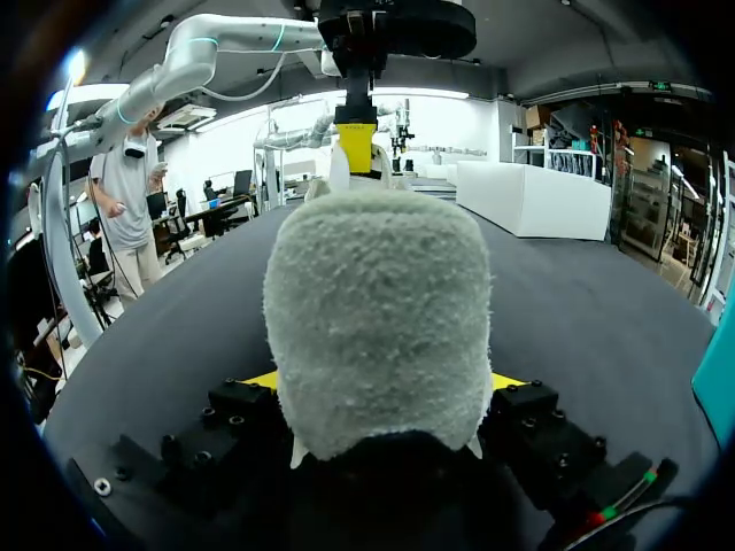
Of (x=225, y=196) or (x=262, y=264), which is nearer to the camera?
(x=262, y=264)

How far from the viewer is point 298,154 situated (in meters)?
4.020

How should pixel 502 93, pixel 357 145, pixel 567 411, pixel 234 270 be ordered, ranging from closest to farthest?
pixel 567 411, pixel 357 145, pixel 234 270, pixel 502 93

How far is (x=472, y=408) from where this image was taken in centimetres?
6.3

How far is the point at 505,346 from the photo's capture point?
0.161 m

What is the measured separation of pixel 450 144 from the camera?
4058 millimetres

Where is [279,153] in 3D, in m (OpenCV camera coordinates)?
(-0.900, -1.109, 1.713)

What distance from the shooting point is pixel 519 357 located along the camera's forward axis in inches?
5.85

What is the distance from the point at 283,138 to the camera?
1.497m

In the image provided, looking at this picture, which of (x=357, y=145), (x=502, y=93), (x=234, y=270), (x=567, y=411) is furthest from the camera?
(x=502, y=93)

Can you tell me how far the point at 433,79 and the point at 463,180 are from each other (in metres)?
4.705

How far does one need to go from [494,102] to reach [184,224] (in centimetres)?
621.1

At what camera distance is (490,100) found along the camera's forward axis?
12.033 feet

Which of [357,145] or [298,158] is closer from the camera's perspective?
[357,145]

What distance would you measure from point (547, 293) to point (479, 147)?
5025 mm

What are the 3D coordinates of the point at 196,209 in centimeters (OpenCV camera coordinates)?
(-431.3, -168.2, 411.7)

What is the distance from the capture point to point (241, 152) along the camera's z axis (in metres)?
3.923

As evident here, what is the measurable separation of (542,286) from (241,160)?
559.2cm

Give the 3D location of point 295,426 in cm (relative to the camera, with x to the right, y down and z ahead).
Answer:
(-2.8, 4.6, 6.3)

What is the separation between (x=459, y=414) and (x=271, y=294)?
2.52 inches

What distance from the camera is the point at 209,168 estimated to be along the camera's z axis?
390.3 centimetres

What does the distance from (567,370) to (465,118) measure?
526.7cm

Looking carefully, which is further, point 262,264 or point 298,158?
point 298,158
